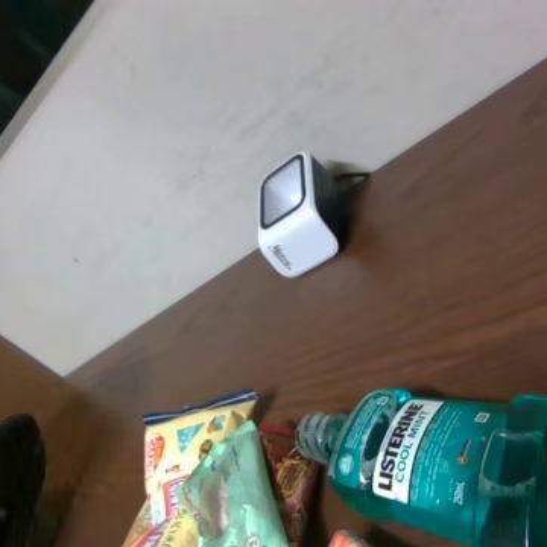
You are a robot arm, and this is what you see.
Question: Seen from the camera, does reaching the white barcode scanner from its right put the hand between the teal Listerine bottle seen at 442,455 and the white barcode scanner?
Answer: Yes

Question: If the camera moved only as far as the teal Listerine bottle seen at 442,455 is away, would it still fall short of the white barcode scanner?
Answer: Yes

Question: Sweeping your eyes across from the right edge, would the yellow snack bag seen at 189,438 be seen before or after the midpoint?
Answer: After

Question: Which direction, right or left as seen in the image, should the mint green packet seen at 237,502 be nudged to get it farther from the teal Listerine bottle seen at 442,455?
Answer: Left

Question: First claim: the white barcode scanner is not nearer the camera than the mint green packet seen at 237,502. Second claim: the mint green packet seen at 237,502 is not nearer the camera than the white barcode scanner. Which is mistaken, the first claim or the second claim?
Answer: The second claim

